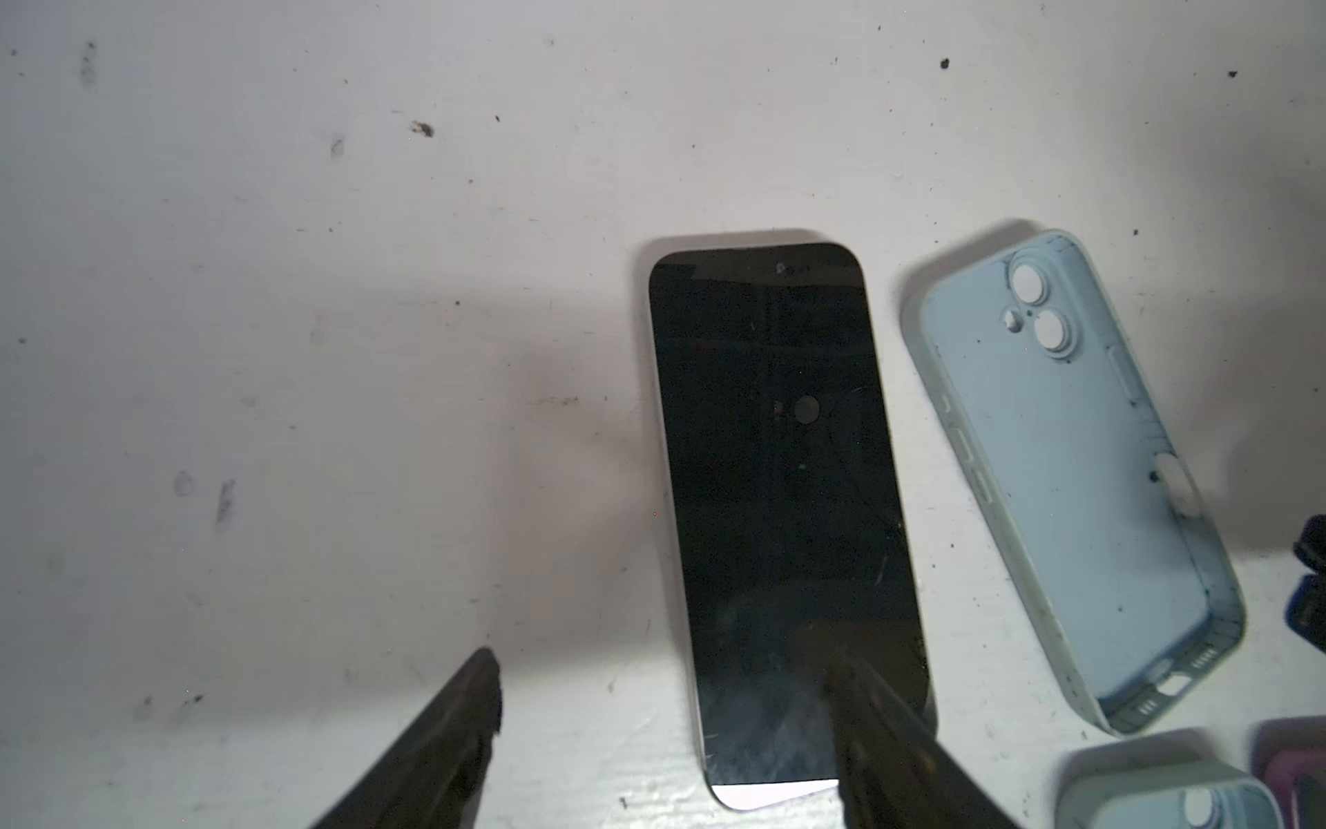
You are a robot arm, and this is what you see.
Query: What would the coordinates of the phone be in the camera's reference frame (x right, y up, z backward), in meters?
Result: 0.036, -0.027, -0.137
